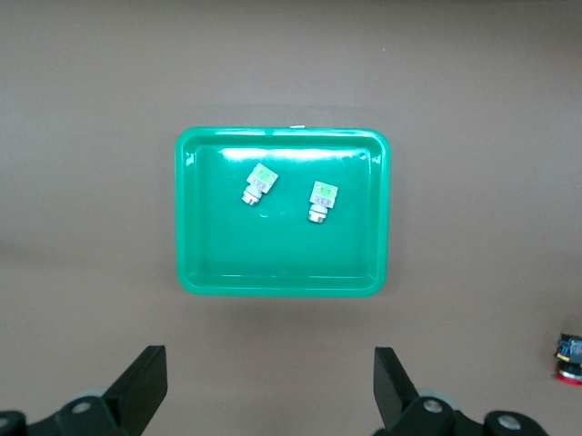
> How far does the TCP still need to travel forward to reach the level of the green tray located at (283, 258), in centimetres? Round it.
42
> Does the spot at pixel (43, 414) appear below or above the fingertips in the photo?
Below.
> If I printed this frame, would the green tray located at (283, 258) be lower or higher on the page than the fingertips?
Higher.
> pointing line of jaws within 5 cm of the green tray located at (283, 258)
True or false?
True.
